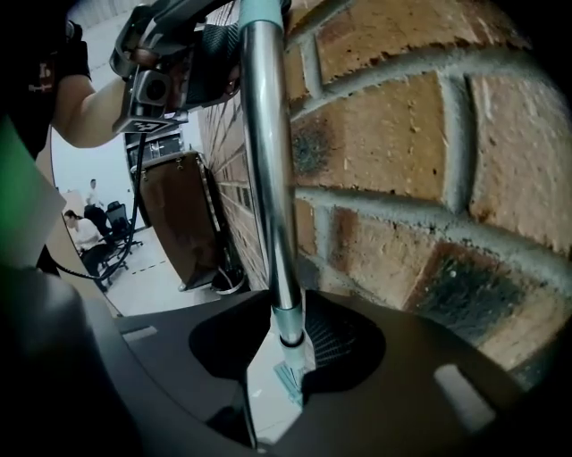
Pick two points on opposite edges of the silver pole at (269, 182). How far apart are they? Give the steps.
Physical span ≈ 2.2 cm
Edge pixels: (251, 184), (293, 180)
Span in the image = √((293 − 251)² + (184 − 180)²) = 42 px
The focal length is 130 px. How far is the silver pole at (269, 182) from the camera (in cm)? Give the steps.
Depth = focal length × physical span / span in the image = 130 × 2.2 / 42 = 6.8 cm
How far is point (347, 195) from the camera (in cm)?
7.0
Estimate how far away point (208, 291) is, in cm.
86.0
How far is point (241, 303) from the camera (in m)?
0.069
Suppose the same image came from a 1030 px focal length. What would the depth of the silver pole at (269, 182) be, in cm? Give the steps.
Depth = focal length × physical span / span in the image = 1030 × 2.2 / 42 = 54.0 cm
